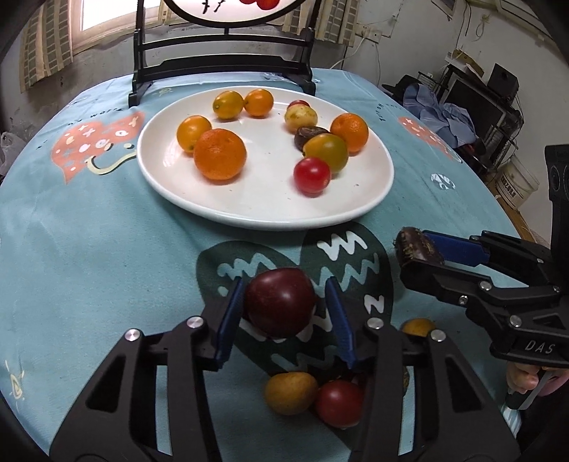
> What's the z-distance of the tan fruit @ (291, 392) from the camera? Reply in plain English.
Somewhere near 83mm.
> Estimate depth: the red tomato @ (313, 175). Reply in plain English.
166mm.
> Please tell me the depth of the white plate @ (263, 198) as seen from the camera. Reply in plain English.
Roughly 172mm.
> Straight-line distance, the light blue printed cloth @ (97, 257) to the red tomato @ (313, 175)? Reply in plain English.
180mm or so.
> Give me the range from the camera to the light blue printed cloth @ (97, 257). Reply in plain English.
The camera is 117mm from the light blue printed cloth @ (97, 257).
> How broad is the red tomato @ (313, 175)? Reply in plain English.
Somewhere near 30mm.
